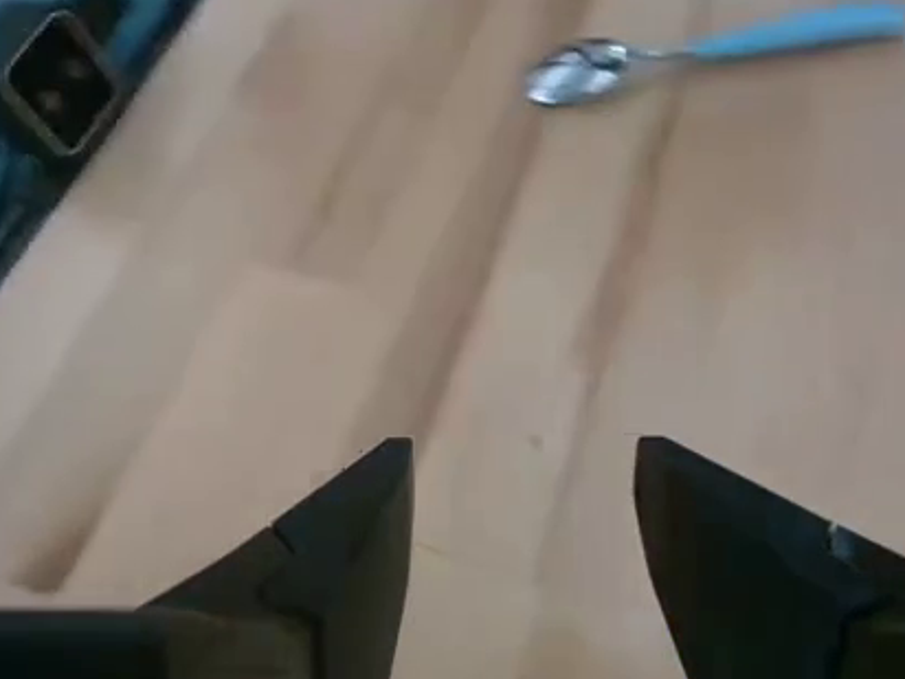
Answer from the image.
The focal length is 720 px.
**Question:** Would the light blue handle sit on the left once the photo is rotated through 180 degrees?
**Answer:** yes

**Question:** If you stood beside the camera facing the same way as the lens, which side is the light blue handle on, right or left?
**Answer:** right

